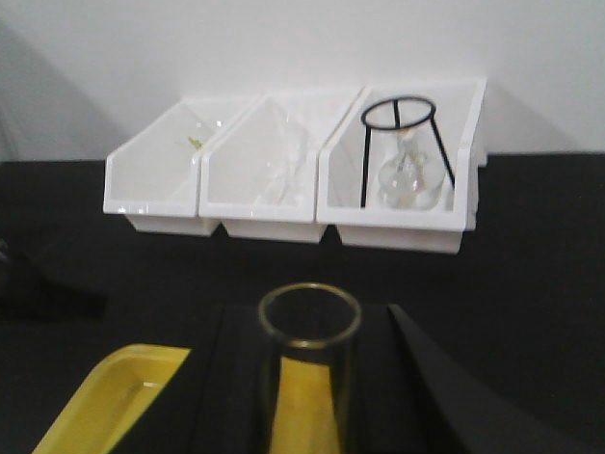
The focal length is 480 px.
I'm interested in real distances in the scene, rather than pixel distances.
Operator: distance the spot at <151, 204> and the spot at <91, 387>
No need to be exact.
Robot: 10 inches
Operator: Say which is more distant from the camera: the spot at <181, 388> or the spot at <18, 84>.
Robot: the spot at <18, 84>
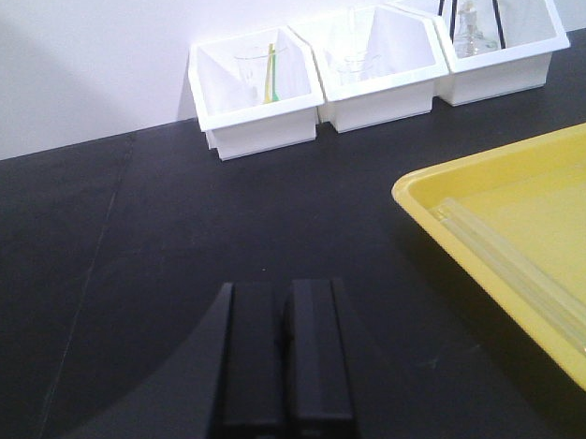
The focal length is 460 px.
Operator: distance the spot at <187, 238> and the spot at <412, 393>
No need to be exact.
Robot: 15 inches
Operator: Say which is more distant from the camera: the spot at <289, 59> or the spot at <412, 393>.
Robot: the spot at <289, 59>
